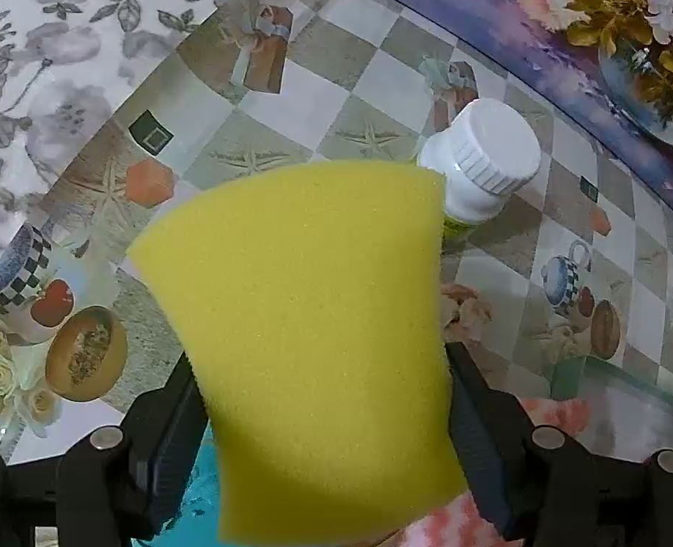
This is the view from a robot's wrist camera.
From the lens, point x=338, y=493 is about 9.9 centimetres away.
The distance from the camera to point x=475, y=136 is 20.3 centimetres.
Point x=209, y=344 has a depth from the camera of 9.5 centimetres.
